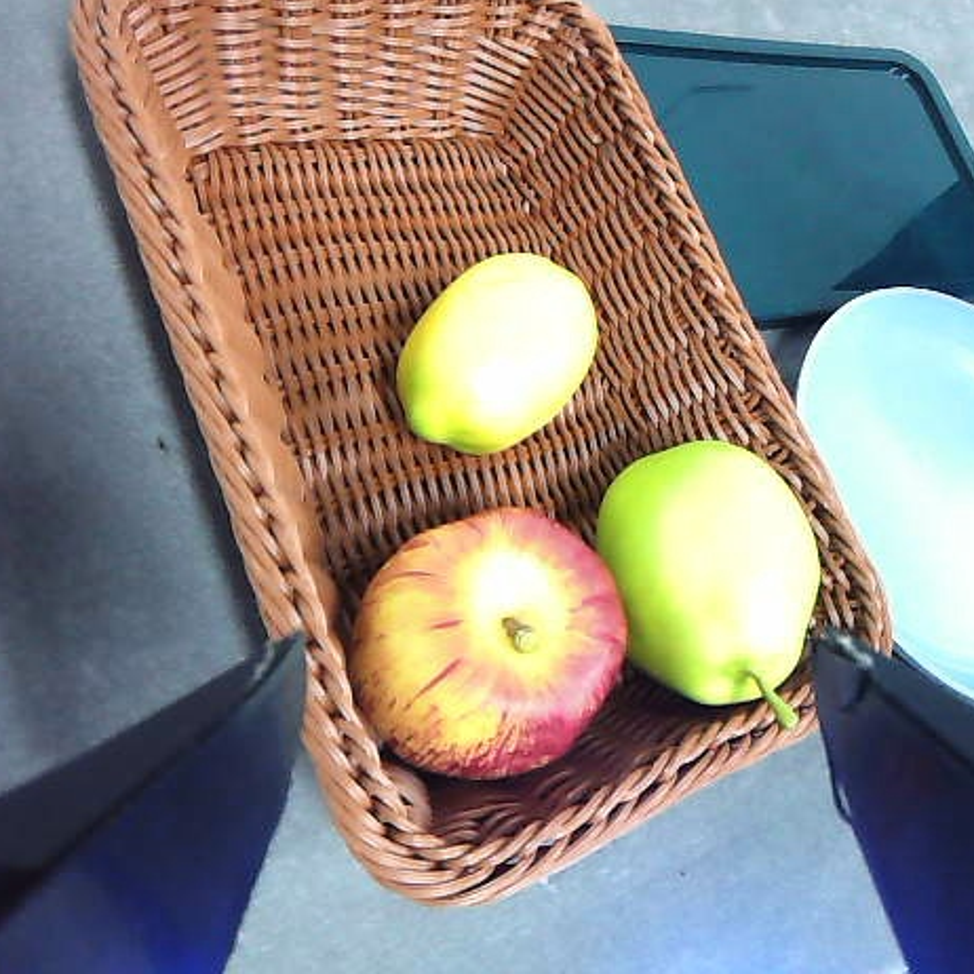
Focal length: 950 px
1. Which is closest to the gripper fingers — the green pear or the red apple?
The red apple.
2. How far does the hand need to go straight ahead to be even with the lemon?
17.7 centimetres.
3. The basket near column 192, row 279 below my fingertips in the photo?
Nope.
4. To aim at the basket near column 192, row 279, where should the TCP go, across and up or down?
10.1 centimetres left; 2.9 centimetres up.
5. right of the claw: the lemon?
Nope.
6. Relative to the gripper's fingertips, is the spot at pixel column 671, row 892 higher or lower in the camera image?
Lower.
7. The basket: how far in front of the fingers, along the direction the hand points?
14.8 centimetres.
